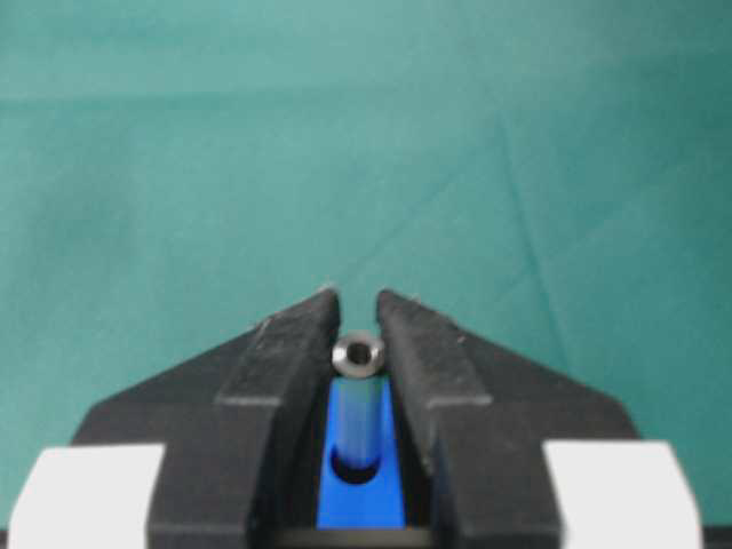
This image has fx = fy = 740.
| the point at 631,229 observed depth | 11.5 in |
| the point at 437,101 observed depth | 12.5 in |
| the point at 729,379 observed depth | 10.3 in |
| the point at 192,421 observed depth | 3.2 in |
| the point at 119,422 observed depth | 3.2 in |
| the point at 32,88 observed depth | 12.2 in |
